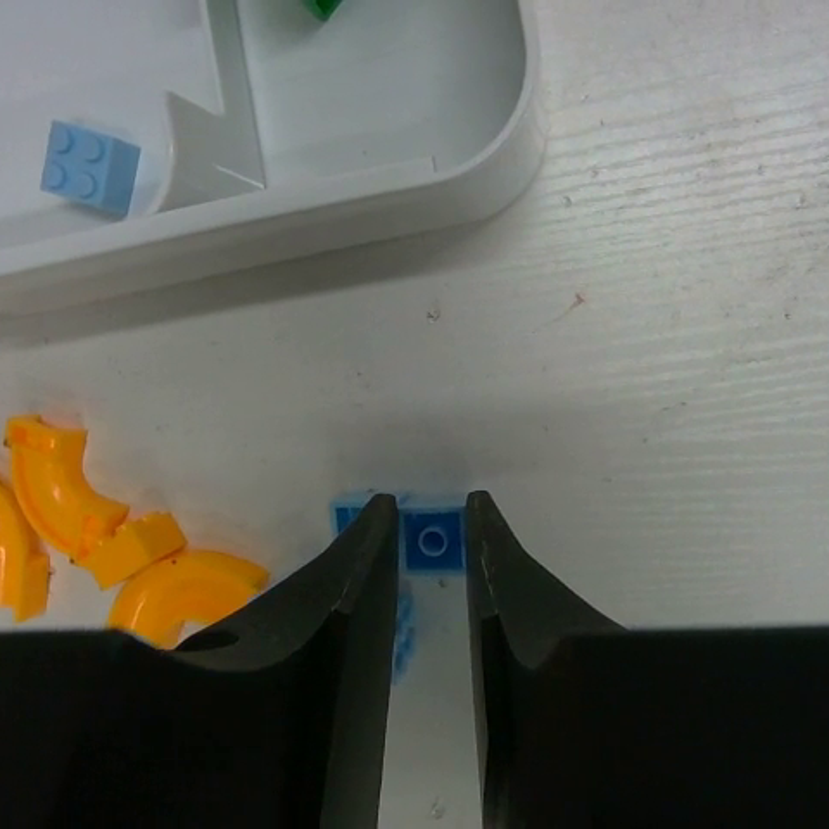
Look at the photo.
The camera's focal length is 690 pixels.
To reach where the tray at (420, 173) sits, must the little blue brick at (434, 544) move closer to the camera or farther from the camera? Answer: closer
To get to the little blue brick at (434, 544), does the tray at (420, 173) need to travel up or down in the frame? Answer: down
